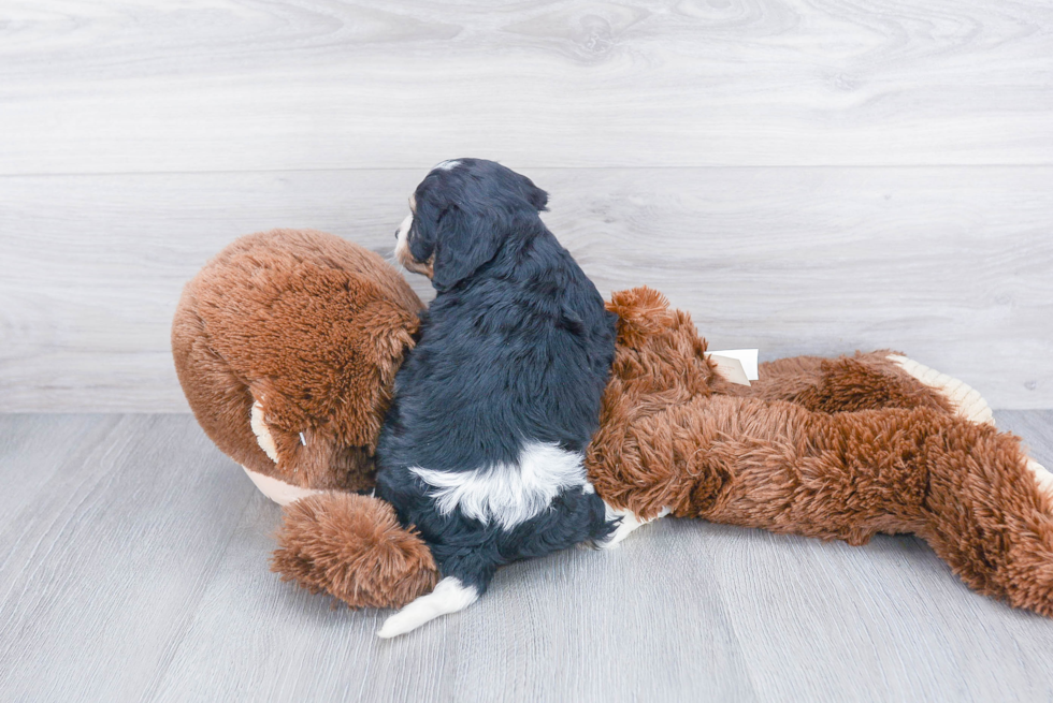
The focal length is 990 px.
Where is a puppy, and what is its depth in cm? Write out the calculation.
Position in the image: (492, 387)
Edge pixels: (470, 603), (499, 165)
Span in the image = √((499 - 470)² + (603 - 165)²) = 439 px
Actual span ≈ 28.0 cm
Depth = focal length · actual span / span in the image = 990 · 28.0 / 439 = 63.1 cm
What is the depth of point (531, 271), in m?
0.628
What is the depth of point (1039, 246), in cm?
80.8
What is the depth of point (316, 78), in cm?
76.6
